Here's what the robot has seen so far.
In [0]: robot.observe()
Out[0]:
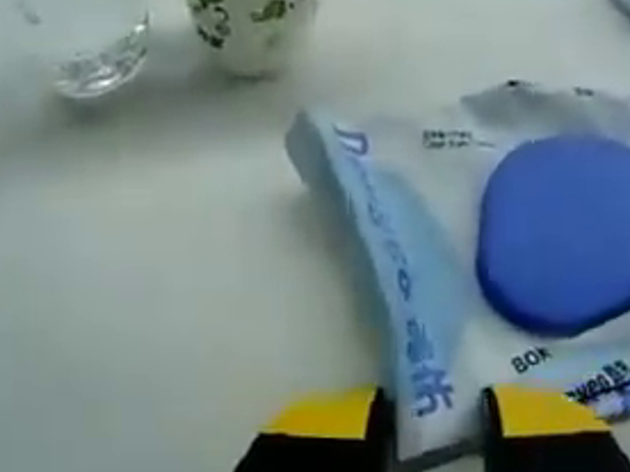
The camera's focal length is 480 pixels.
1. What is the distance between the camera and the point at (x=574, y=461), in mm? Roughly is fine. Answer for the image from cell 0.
Its depth is about 74 mm.
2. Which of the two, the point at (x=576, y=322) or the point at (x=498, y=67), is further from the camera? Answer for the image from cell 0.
The point at (x=498, y=67) is further away.
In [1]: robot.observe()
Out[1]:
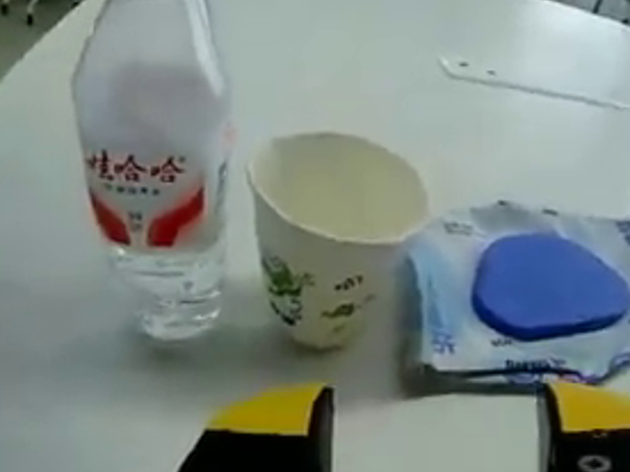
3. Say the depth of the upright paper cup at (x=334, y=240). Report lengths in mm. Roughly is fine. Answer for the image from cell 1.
Roughly 167 mm.
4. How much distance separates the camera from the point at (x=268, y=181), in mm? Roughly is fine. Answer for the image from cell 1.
It's 197 mm away.
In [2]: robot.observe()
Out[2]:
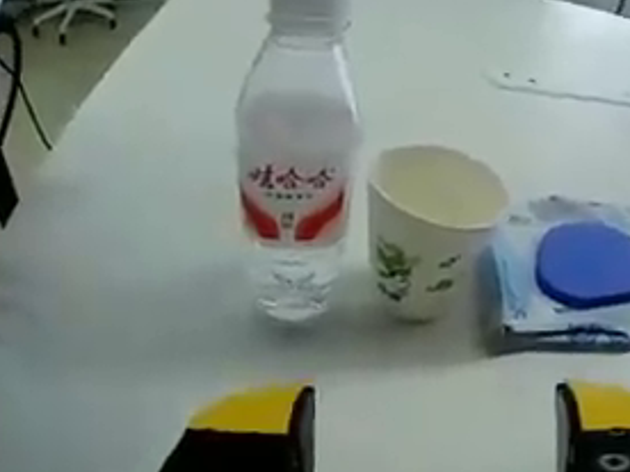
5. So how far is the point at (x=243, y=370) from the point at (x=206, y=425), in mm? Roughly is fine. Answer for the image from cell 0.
They're about 20 mm apart.
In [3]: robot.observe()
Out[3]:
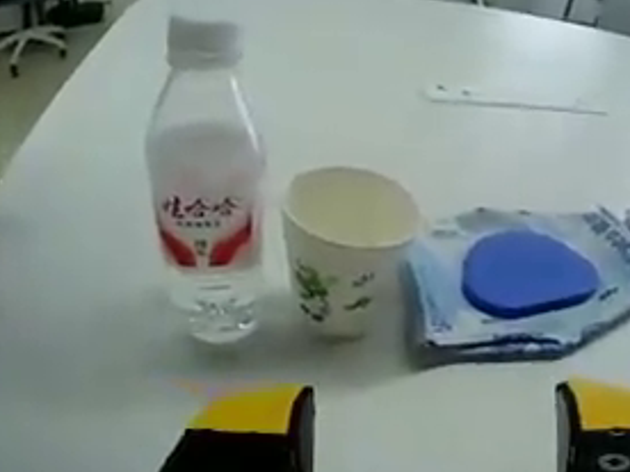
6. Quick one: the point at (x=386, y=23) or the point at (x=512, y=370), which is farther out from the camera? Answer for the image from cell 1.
The more distant is the point at (x=386, y=23).
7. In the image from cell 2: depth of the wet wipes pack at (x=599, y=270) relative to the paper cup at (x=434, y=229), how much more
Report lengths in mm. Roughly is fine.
74 mm farther.
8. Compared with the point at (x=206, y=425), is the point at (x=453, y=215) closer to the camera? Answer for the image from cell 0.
no
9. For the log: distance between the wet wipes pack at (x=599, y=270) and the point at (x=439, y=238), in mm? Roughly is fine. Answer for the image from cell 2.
Around 154 mm, point to point.
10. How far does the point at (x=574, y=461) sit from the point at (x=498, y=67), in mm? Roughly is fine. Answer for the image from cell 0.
Estimated: 186 mm.
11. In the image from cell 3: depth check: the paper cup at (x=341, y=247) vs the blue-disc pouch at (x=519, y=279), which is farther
Probably the blue-disc pouch.
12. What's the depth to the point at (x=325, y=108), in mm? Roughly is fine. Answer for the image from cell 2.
Depth: 183 mm.
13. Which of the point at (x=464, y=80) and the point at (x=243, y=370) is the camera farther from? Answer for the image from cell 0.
The more distant is the point at (x=464, y=80).
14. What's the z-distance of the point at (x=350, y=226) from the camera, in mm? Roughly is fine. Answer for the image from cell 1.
The camera is 215 mm from the point at (x=350, y=226).
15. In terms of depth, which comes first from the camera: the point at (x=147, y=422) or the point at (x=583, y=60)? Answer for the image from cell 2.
That would be the point at (x=147, y=422).
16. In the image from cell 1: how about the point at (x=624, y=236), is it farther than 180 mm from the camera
yes
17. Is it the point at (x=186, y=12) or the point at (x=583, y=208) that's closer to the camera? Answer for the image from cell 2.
The point at (x=583, y=208) sits closer.
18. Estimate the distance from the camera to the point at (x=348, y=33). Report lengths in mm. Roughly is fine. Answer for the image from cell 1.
That's 537 mm.
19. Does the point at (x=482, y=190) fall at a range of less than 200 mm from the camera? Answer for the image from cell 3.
no
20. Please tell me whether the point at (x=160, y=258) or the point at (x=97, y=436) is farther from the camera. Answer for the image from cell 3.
The farther one is the point at (x=160, y=258).
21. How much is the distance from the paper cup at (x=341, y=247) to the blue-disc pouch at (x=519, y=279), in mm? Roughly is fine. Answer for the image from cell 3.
Looks like 154 mm.
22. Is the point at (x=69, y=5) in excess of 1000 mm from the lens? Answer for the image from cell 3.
yes
